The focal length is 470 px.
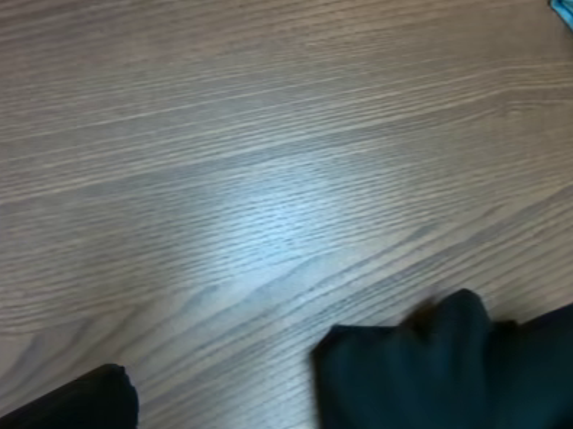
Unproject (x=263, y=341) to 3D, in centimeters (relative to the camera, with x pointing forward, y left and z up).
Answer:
(35.8, 1.6, -9.5)

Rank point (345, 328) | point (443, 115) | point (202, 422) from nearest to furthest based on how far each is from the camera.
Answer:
point (202, 422)
point (345, 328)
point (443, 115)

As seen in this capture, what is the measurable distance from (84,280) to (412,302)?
245 millimetres

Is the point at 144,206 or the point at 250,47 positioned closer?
the point at 144,206

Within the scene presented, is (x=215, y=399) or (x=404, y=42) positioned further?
(x=404, y=42)

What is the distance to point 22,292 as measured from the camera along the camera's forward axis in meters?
0.340

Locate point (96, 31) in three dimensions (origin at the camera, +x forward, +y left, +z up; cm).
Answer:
(37.4, 13.8, 13.6)

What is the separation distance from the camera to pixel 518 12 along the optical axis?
0.439m

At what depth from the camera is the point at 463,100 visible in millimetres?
415

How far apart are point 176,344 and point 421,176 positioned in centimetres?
23.6

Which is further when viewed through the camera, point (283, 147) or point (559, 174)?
point (559, 174)

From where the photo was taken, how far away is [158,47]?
379 mm

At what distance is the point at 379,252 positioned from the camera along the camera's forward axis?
0.381m

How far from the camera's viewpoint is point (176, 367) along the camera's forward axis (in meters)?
0.347

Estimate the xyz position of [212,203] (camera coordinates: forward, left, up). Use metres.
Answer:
(0.368, 0.054, 0.008)

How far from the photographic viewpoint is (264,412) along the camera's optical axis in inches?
13.79

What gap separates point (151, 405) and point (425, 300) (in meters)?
0.221

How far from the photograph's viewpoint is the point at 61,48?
368 mm

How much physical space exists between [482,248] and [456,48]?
18.7cm

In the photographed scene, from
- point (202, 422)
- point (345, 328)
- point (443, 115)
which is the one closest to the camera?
point (202, 422)

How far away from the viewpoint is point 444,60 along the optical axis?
418 millimetres

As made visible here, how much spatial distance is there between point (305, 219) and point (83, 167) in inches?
6.41
